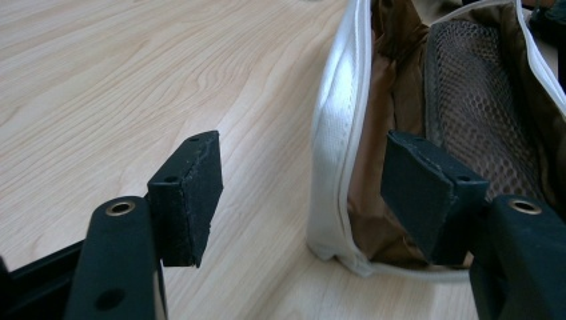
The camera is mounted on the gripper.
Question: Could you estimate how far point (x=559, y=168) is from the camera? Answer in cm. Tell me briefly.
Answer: In this image, the depth of point (x=559, y=168) is roughly 12.0 centimetres.

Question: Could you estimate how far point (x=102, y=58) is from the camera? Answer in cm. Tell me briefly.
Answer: In this image, the depth of point (x=102, y=58) is roughly 24.1 centimetres.

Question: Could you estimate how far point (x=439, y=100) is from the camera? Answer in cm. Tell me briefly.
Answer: In this image, the depth of point (x=439, y=100) is roughly 17.3 centimetres.

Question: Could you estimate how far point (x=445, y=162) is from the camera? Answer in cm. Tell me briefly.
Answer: In this image, the depth of point (x=445, y=162) is roughly 7.9 centimetres.

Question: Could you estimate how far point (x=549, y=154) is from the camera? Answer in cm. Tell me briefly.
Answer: In this image, the depth of point (x=549, y=154) is roughly 12.7 centimetres.

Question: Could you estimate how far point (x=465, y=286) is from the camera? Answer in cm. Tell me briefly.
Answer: In this image, the depth of point (x=465, y=286) is roughly 16.5 centimetres.

